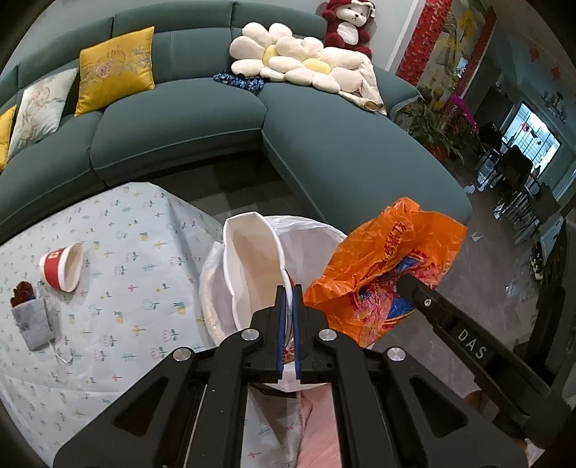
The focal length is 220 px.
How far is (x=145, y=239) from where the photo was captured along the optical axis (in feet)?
0.985

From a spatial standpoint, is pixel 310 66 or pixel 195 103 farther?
pixel 310 66

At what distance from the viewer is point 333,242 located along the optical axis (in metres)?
0.365

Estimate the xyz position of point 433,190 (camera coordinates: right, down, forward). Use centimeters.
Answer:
(52.9, -15.9, 67.3)

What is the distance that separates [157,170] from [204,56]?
28.13 inches

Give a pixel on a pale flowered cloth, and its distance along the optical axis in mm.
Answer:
(136, 273), 266 mm

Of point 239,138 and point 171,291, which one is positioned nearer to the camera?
point 171,291

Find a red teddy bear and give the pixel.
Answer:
(345, 21)

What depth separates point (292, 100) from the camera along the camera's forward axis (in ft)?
2.666

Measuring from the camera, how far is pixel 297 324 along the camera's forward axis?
3.60 inches

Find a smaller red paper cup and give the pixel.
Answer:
(61,266)

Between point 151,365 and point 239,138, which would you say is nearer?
point 151,365

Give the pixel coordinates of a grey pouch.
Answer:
(34, 320)

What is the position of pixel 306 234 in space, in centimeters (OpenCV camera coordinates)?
(2.9, 0.0, 36.6)

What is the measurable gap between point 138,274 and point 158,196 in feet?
0.526

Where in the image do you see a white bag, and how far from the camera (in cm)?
(309, 234), 36.6 cm

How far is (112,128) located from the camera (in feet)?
1.767

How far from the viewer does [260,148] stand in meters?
0.936

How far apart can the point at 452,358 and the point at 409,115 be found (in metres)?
1.622

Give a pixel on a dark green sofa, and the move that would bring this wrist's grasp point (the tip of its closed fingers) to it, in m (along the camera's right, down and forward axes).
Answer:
(179, 119), offset (-0.385, -0.439, 0.507)

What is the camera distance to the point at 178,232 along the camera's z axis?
337 millimetres

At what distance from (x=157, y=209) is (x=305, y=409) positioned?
409 mm

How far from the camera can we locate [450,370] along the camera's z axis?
67.6 cm
